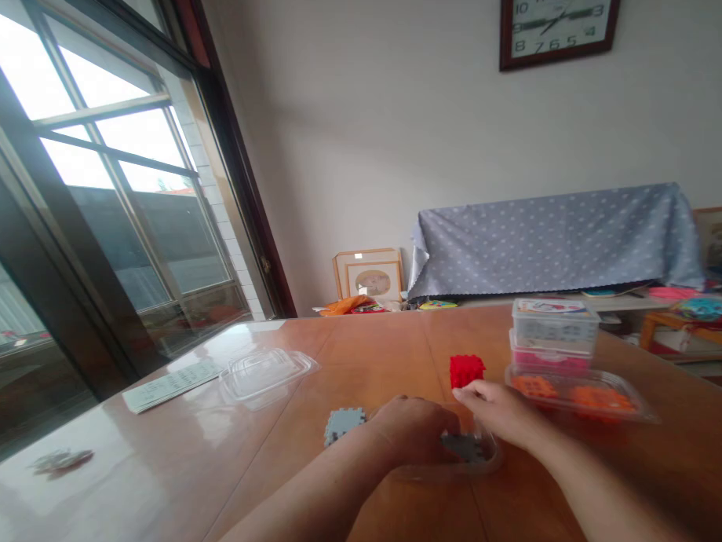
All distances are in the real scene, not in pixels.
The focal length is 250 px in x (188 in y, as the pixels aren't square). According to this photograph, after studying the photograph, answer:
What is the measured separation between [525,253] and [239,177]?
5.623 feet

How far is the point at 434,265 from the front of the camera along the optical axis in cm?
147.8

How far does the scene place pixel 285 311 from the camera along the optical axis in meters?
1.776

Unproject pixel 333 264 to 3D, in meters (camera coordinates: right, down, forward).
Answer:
(-0.206, -0.056, 1.892)

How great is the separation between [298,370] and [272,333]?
1.432 ft

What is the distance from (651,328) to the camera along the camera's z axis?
119.7 centimetres

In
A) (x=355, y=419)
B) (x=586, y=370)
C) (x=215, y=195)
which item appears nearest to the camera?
(x=355, y=419)

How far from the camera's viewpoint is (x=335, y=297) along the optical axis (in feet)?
6.419

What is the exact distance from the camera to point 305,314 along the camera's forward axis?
2.114 meters

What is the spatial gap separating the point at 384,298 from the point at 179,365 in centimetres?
118.0

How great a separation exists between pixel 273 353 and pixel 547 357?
58.3cm

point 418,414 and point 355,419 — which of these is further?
point 355,419

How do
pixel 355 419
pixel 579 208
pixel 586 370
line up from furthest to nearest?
pixel 579 208
pixel 586 370
pixel 355 419

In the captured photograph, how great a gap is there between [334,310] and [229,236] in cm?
91.0

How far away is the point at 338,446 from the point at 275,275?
5.174 ft

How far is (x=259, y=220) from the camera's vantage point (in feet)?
5.099

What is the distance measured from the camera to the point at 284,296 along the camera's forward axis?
1.743 metres

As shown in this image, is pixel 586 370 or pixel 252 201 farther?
pixel 252 201

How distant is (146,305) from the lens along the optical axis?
7.475ft

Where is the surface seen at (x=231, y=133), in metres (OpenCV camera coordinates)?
(-0.665, -0.940, 1.409)

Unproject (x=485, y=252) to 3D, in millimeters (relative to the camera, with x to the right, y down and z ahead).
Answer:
(725, -137, 1428)

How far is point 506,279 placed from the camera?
1485 mm

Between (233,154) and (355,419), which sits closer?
(355,419)
